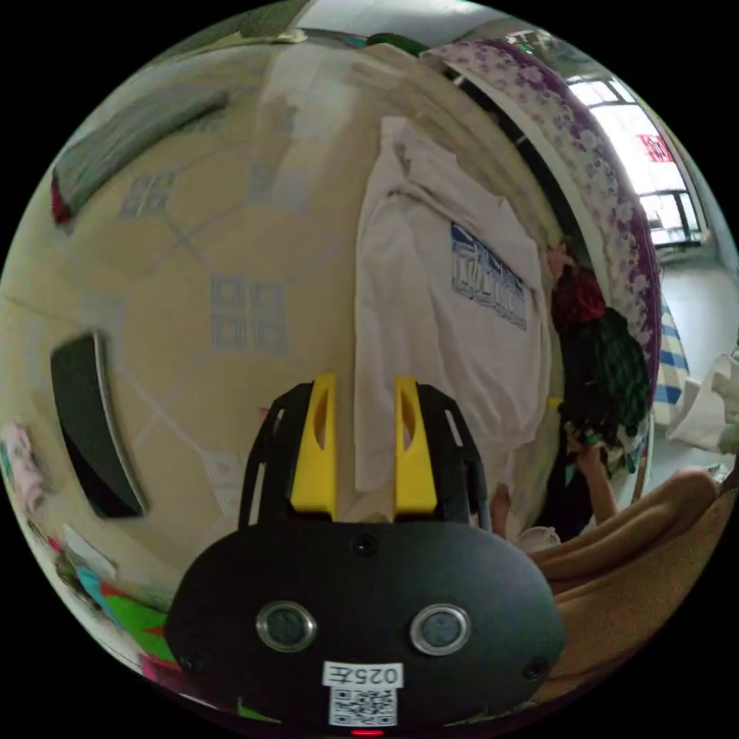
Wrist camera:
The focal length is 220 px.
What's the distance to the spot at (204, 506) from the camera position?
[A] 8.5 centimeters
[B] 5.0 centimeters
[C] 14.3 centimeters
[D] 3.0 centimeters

C

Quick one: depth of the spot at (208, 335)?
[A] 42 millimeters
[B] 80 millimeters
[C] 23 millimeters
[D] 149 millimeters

D

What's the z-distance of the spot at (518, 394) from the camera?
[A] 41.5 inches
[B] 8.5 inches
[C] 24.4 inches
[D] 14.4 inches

D

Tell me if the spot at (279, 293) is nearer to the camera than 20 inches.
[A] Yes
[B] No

A

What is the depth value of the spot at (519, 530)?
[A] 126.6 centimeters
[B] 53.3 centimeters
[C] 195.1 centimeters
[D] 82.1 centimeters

B

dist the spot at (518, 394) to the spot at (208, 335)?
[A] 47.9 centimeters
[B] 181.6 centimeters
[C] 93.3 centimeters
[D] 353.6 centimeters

A

